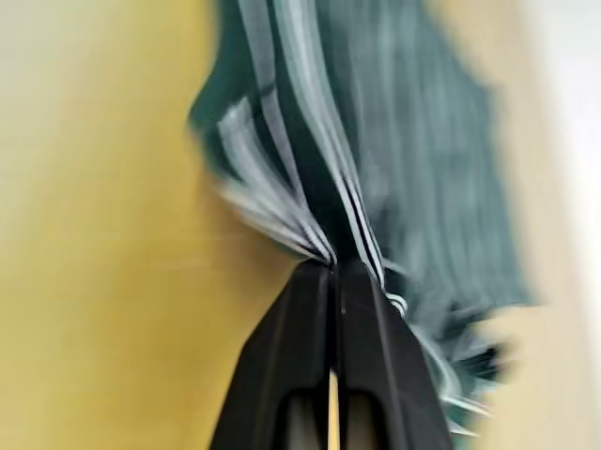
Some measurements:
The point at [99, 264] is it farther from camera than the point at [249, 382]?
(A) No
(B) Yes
B
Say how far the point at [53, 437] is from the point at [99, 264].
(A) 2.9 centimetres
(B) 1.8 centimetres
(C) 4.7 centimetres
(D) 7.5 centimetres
C
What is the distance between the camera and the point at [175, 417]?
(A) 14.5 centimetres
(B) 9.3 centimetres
B
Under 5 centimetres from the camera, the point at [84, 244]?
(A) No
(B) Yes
A
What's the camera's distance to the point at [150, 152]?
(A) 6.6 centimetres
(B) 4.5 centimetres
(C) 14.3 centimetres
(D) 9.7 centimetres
D
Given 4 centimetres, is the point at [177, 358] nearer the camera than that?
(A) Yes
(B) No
B
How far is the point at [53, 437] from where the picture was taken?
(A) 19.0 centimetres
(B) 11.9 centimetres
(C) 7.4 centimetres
C
